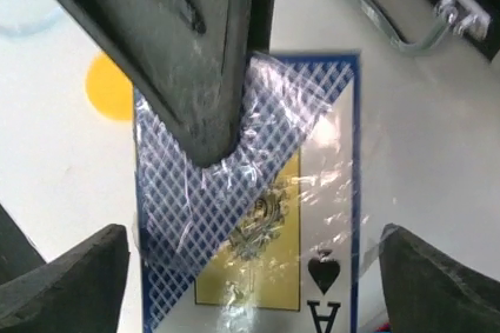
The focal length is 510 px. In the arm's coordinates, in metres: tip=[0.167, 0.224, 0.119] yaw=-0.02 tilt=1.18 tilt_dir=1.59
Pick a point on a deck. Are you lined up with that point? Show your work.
Deck: at (252, 294)
Where the gripper would land if lowered straight down: (255, 234)
Gap right in the picture ≈ -0.001 m
Gap up in the picture ≈ -0.017 m
Picture right, in the arm's axes = (cos(yaw), sin(yaw)) = (cos(-0.02), sin(-0.02)) = (1.000, -0.020)
Picture up, in the arm's axes = (-sin(yaw), cos(yaw)) = (0.020, 1.000)
Move = gap right × picture right + gap up × picture up = -0.001 × (1.000, -0.020) + (-0.017) × (0.020, 1.000) = (-0.001, -0.017) m
Goal = tip + move = (0.167, 0.224) + (-0.001, -0.017) = (0.166, 0.207) m
Distance to move = √((-0.001)² + (-0.017)²) = 0.017 m
Lined up (within 0.02 m)? 0.017 < 0.02, so yes
